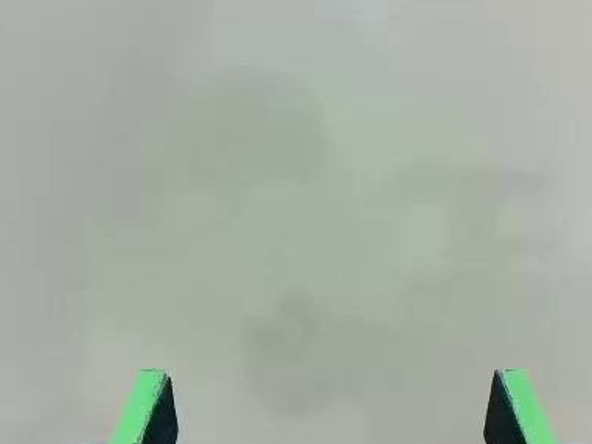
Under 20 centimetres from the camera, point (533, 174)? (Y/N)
N
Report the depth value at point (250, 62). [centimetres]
27.2 centimetres
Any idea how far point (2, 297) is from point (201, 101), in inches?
5.3 inches
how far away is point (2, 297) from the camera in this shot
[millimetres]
241 millimetres
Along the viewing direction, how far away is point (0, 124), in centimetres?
25.1 centimetres
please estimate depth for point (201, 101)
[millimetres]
266 millimetres
